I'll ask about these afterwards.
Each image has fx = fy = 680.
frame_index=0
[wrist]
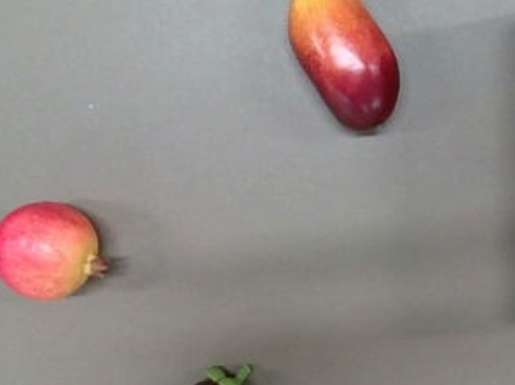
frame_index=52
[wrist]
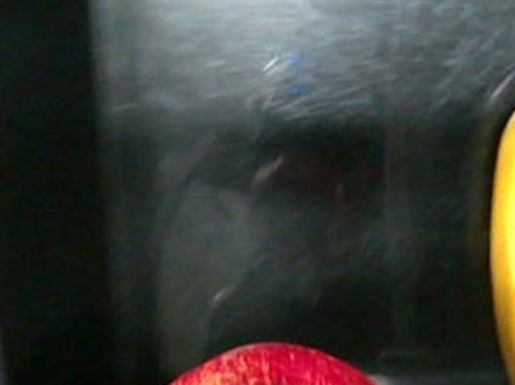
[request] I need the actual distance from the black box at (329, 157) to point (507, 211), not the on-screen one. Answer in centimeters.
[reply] 7.1
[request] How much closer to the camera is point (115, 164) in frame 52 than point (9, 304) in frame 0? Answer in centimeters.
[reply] 32.6
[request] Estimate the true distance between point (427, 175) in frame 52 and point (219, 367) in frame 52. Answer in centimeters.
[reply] 13.9
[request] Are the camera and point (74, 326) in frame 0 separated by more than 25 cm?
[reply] yes
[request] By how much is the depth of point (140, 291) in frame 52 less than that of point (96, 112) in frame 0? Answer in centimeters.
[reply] 28.1
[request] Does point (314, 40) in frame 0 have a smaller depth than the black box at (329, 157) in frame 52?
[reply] no
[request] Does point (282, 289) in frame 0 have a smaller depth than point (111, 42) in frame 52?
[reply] no
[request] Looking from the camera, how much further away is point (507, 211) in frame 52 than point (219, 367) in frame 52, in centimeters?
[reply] 7.6
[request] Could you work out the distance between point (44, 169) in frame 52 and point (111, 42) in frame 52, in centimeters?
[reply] 6.7
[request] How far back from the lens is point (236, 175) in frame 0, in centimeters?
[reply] 55.8
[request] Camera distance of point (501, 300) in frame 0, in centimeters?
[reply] 55.4
